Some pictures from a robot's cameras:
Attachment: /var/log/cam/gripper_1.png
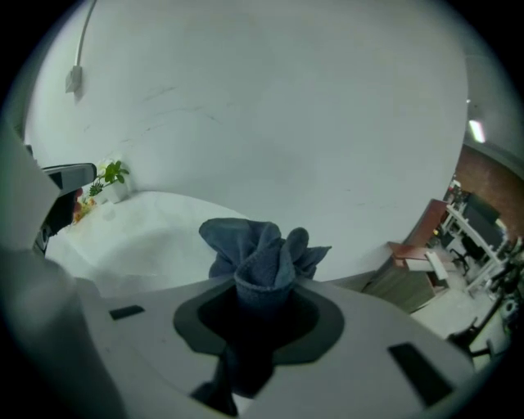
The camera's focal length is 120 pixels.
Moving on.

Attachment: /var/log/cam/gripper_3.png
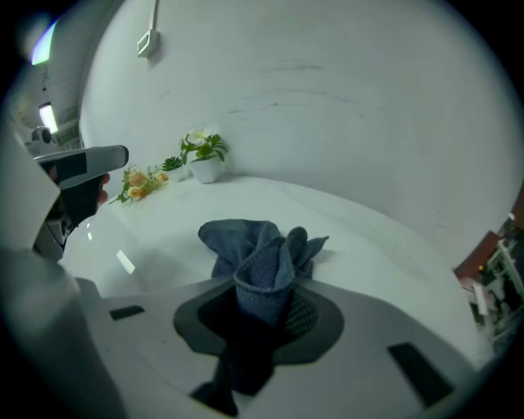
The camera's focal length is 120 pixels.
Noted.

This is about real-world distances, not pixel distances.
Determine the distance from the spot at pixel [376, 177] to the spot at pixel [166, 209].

51.2 centimetres

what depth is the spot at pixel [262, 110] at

24.4 centimetres

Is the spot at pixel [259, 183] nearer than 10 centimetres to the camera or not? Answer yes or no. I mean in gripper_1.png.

no

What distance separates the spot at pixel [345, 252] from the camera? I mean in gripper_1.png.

52.0 centimetres

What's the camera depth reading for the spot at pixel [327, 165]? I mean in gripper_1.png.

29.5 centimetres

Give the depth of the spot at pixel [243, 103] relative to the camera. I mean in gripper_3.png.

24.4 centimetres

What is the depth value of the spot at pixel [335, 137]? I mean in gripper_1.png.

25.4 centimetres

